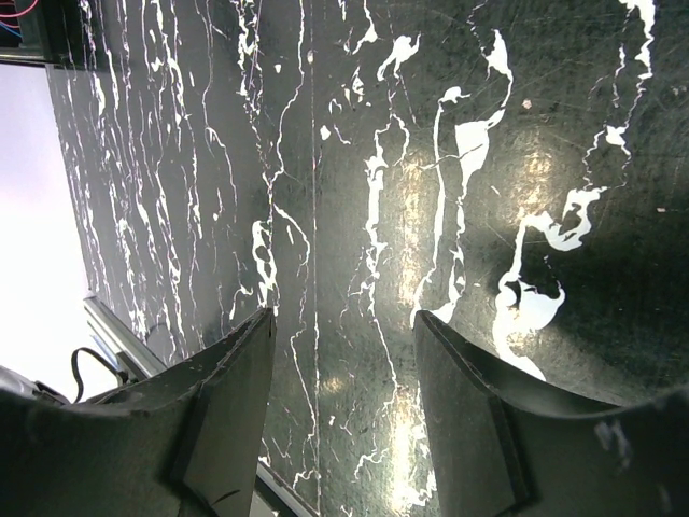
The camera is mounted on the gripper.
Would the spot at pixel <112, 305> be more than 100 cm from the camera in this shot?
Nope.

